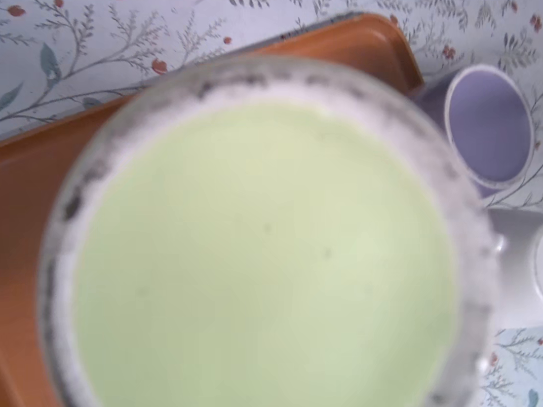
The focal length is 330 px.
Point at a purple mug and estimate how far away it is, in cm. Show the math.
Position in the image: (475, 103)
Endpoints: (450, 74), (523, 174)
Apparent span = √((523 − 450)² + (174 − 74)²) = 124 px
True span ≈ 7.6 cm
Depth = focal length × true span / apparent span = 330 × 7.6 / 124 = 20.2 cm
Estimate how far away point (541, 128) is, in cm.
34.0
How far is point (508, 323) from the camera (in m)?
0.198
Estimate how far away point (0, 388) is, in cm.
19.7
